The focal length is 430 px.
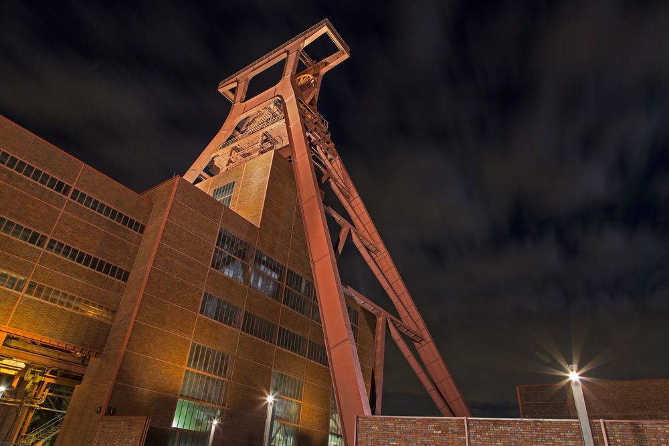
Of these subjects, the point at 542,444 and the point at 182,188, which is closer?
the point at 542,444

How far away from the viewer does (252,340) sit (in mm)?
27031

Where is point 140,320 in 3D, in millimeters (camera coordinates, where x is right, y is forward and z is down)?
(-9505, 21234, 4793)

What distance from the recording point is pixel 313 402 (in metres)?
30.4

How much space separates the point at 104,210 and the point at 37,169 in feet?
12.2

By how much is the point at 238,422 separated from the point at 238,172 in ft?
61.1

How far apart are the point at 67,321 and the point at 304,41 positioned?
24.1m

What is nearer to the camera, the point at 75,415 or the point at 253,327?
the point at 75,415

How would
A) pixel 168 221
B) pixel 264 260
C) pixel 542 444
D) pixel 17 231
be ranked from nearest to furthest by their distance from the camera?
pixel 542 444
pixel 17 231
pixel 168 221
pixel 264 260

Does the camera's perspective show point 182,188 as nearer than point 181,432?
No

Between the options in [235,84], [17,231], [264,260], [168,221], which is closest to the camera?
[17,231]

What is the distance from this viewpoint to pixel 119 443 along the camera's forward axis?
18406 mm

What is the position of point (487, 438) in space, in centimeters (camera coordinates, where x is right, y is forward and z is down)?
(382, 1081, 540)

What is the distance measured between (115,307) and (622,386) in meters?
42.5

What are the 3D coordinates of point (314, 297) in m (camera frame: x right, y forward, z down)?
(-1.57, 33.34, 5.77)

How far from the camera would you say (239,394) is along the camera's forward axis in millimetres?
25062

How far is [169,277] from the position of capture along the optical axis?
76.4 feet

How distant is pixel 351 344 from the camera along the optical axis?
43.2 ft

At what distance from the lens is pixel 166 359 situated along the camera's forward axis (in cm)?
2181

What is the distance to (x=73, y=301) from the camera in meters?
21.1

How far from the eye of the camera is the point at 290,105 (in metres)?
23.3

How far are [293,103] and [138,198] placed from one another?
10.9 m

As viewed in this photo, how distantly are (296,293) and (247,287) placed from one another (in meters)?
4.87
